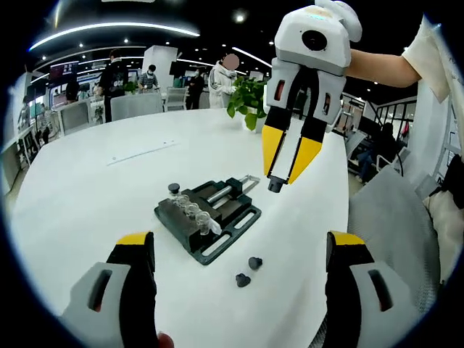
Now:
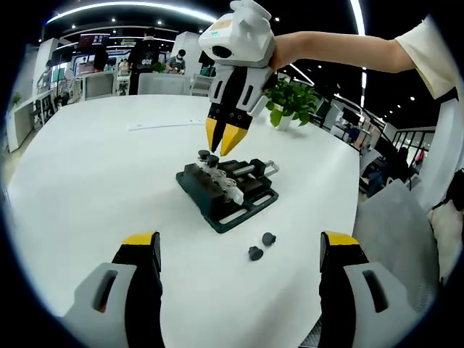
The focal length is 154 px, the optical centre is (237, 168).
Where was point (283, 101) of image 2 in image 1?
[255, 103]
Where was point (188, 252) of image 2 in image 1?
[177, 289]
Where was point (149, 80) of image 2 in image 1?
[123, 102]
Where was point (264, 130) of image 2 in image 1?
[242, 136]
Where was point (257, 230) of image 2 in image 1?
[242, 254]
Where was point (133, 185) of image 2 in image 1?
[116, 228]
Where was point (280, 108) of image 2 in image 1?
[254, 111]
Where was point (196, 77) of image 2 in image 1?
[169, 90]
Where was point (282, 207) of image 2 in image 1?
[266, 224]
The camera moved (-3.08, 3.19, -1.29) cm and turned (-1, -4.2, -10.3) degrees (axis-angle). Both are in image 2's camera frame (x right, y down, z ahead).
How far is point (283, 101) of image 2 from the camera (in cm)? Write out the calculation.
In image 1: (255, 103)
Lens distortion: too large to triangulate
Depth by eye ≈ 69.3 cm
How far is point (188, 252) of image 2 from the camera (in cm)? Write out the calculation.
In image 1: (177, 289)
Lens distortion: too large to triangulate
Depth by eye ≈ 15.5 cm
